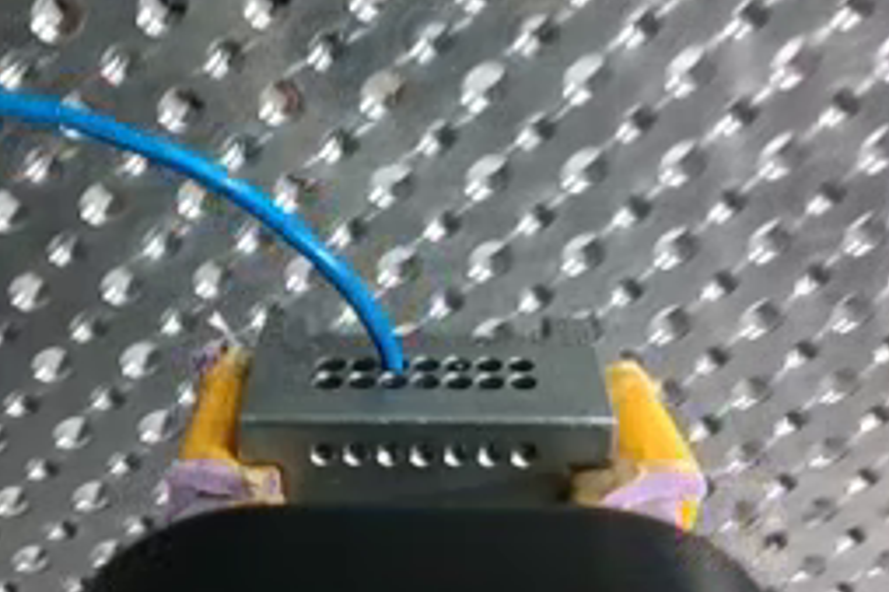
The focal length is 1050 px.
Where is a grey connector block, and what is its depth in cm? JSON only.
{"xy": [474, 429], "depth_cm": 13.0}
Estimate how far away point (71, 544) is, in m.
0.269
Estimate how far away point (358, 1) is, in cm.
19.8
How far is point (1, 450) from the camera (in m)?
0.253
